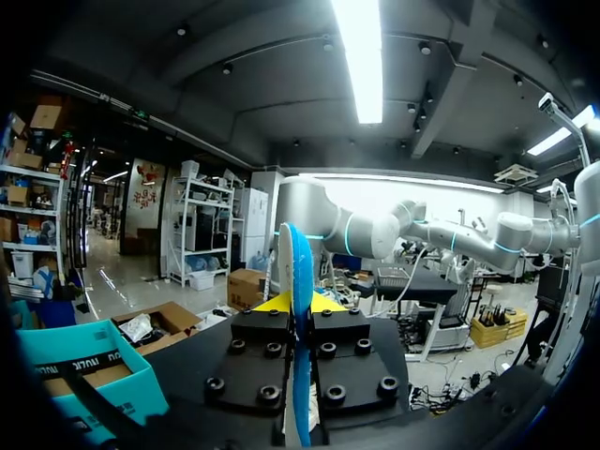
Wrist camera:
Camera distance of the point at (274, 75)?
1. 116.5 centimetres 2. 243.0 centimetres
2
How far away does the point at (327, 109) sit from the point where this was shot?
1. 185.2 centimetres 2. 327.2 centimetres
2
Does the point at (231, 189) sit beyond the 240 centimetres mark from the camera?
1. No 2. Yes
2
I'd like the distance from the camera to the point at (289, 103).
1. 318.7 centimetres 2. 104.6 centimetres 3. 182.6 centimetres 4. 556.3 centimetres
1
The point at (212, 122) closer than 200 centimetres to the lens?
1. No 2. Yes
1
